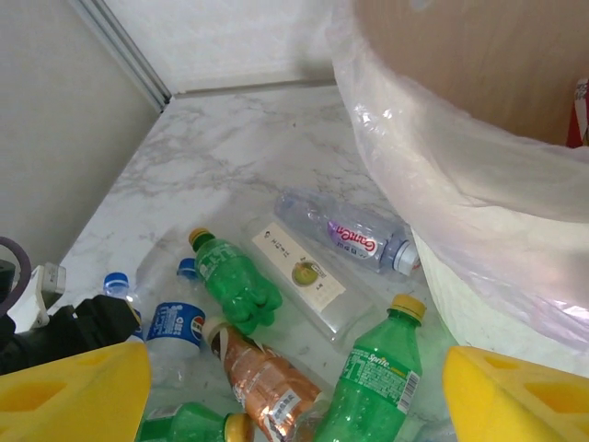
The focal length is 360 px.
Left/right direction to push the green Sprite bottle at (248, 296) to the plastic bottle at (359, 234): right.
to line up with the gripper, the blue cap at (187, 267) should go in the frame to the right.
